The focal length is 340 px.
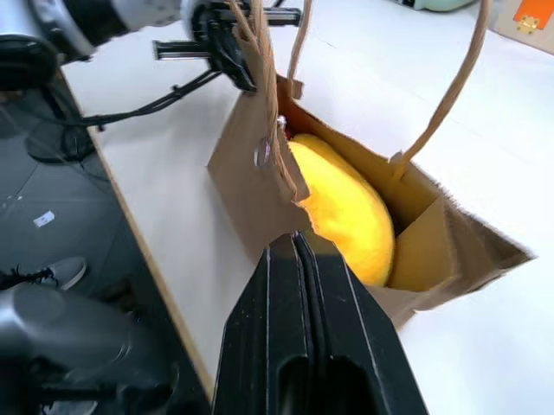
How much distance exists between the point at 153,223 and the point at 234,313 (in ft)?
0.851

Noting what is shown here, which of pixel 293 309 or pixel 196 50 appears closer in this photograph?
pixel 293 309

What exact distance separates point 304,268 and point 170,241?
9.42 inches

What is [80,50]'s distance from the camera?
29.4 centimetres

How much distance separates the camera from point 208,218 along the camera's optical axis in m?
0.309

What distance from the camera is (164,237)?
0.973ft

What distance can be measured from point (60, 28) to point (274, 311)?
1.039 feet

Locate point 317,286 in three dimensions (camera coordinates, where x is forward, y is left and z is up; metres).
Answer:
(0.069, -0.009, -0.016)

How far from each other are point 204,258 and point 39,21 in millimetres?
226

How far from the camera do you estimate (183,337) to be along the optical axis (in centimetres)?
24.2

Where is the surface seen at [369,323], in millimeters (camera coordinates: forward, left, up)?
(62, -18, -21)

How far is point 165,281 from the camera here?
0.883 ft

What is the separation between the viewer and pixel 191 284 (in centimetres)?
26.7

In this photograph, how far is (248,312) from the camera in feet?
0.211

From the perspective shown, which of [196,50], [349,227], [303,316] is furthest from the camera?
[196,50]

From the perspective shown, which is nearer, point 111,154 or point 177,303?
point 177,303

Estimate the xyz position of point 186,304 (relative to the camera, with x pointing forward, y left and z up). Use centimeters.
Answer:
(25.7, 6.4, -7.4)

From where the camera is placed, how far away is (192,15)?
10.14 inches

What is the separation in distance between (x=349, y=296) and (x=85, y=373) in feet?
1.542

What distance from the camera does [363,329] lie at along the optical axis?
60mm

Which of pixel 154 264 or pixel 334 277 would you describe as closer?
pixel 334 277

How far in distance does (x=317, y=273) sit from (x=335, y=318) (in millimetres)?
12

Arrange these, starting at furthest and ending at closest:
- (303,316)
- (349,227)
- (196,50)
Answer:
(196,50) > (349,227) > (303,316)
